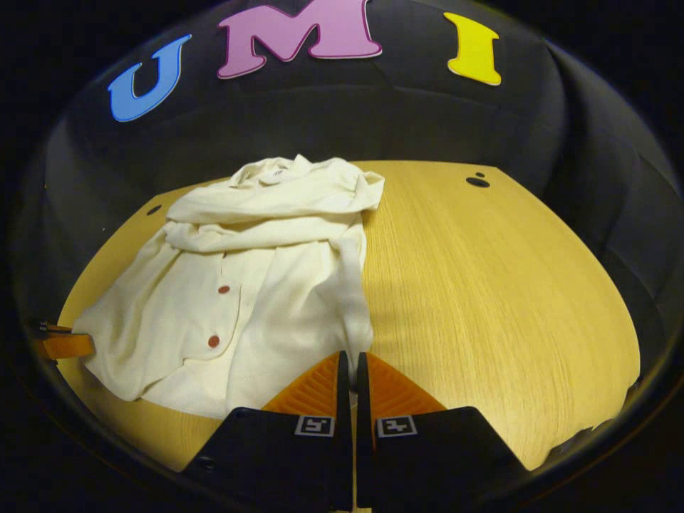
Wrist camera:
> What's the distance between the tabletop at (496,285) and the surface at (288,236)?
Approximately 27.5 centimetres
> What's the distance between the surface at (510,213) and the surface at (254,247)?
Approximately 44.1 centimetres
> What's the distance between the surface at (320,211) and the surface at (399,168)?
Approximately 30.0 centimetres
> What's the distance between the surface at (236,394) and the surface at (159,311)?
Approximately 18.1 centimetres
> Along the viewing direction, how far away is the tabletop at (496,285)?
Approximately 22.6 centimetres
